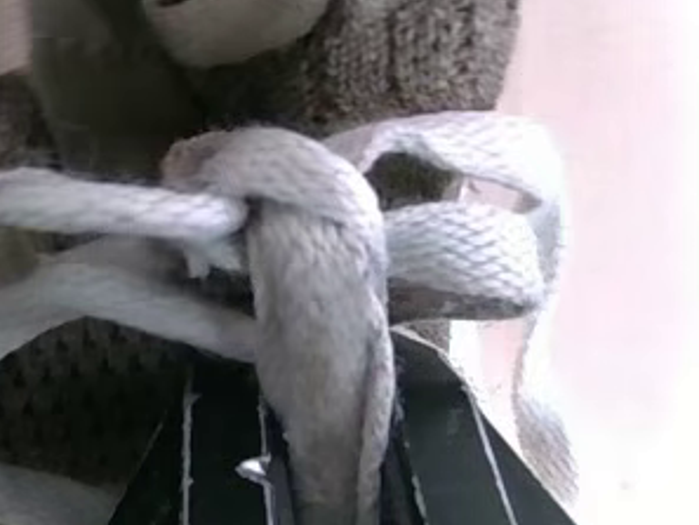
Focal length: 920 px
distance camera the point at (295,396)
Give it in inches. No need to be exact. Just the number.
3
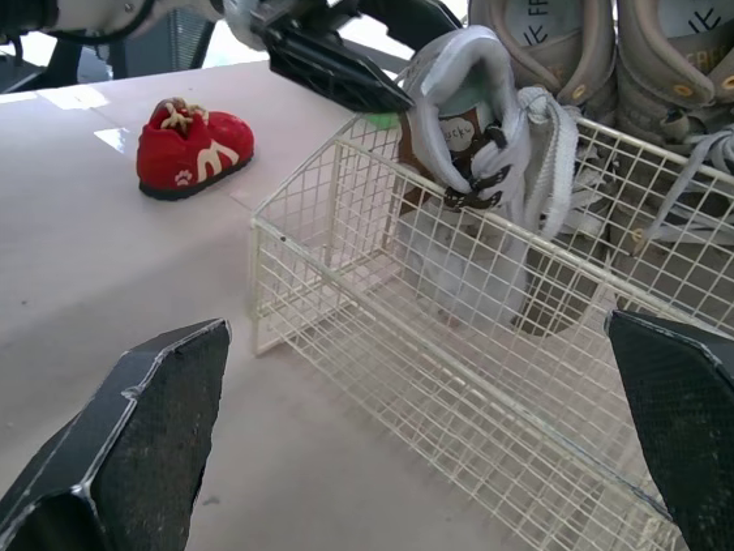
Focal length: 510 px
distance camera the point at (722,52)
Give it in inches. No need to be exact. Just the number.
9
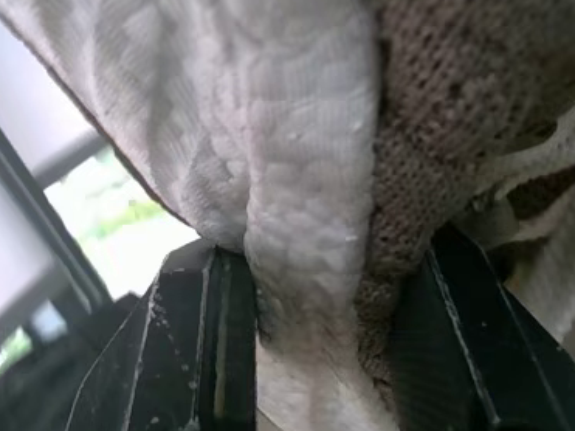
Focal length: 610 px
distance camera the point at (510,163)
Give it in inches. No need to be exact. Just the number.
3
